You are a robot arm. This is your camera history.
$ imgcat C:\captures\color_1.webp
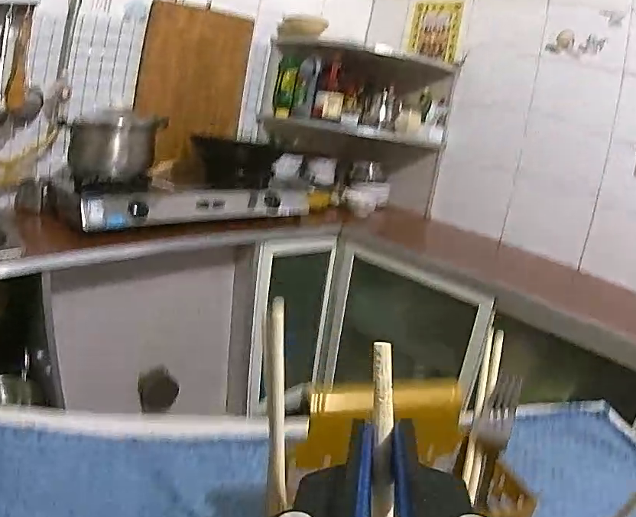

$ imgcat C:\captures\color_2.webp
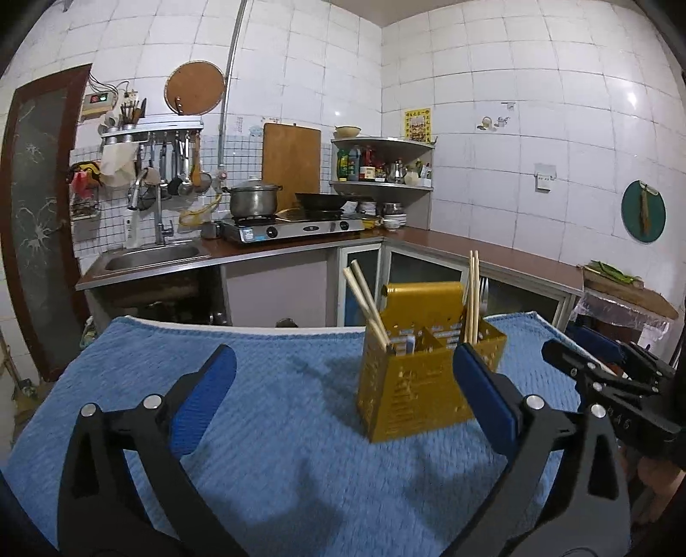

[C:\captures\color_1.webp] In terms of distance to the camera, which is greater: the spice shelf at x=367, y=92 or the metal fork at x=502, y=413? the spice shelf
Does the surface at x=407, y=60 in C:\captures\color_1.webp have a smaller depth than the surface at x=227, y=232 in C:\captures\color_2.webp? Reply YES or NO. NO
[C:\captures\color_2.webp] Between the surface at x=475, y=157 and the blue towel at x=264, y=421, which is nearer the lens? the blue towel at x=264, y=421
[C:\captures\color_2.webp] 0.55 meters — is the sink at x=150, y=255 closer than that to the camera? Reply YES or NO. NO
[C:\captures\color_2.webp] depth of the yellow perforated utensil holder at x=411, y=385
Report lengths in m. roughly 0.24 meters
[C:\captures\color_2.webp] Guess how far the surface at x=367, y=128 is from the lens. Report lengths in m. roughly 1.96 meters
